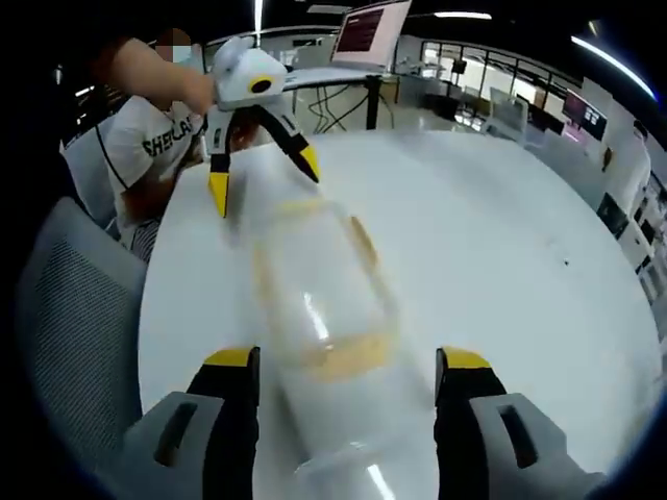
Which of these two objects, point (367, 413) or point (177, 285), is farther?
point (177, 285)

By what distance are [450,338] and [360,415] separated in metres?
0.101

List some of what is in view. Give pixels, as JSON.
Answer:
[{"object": "laptop", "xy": [367, 29]}]

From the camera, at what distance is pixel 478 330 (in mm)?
170

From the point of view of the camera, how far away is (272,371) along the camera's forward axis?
0.492 ft

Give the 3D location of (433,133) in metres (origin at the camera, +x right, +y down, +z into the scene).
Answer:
(0.263, -0.344, 0.525)

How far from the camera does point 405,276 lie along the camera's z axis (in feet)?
0.692

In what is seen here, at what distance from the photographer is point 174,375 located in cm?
13.5

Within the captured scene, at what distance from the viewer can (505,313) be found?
18.0cm

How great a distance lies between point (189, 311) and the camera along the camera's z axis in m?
0.178

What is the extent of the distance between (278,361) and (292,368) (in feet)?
0.040

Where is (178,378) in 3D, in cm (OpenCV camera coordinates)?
(-14.5, 11.2, 13.4)

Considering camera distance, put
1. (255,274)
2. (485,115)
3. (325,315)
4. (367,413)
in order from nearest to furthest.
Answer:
1. (367,413)
2. (325,315)
3. (255,274)
4. (485,115)

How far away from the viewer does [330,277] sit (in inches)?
8.18

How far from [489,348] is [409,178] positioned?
0.276 m

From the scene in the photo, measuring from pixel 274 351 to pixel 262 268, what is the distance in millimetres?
88

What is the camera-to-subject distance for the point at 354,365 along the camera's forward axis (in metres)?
0.156

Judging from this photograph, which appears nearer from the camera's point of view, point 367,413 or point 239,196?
point 367,413
